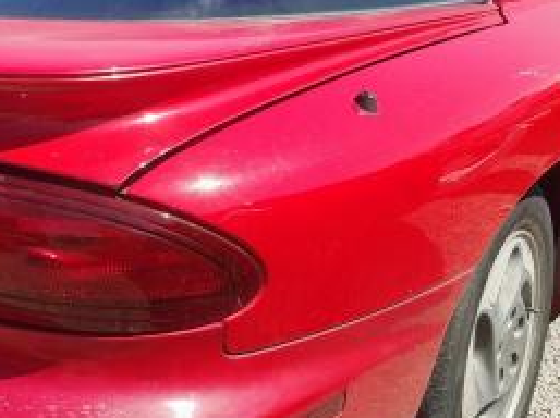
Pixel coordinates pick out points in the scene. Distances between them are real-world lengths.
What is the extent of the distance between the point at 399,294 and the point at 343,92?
0.34 metres

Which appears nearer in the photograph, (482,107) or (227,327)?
(227,327)

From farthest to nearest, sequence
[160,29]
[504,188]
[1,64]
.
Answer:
[504,188]
[160,29]
[1,64]

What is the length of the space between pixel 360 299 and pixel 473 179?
0.36 meters

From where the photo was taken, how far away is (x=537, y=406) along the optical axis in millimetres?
2908

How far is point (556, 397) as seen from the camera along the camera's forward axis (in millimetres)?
2950

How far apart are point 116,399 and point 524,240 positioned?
1.15 meters

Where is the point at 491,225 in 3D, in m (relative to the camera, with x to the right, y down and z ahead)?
(0.38, 0.03, 2.07)

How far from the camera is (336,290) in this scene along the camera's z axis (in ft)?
5.59

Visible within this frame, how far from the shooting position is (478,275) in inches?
82.2

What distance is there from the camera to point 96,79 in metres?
1.49

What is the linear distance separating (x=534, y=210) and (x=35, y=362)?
4.02ft

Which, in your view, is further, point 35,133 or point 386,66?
point 386,66

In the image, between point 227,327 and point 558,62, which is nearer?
point 227,327

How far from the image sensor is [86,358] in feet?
5.06

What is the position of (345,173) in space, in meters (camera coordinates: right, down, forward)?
(0.10, -0.06, 1.69)

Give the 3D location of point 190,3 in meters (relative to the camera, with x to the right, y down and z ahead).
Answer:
(-0.16, -0.37, 1.96)

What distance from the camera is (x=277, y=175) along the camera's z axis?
1603 millimetres

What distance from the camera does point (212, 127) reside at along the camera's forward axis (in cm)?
159

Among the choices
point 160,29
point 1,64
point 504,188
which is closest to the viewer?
point 1,64

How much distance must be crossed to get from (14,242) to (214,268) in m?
0.28

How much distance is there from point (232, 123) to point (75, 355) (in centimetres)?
41

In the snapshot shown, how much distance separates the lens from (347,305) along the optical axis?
1734 mm
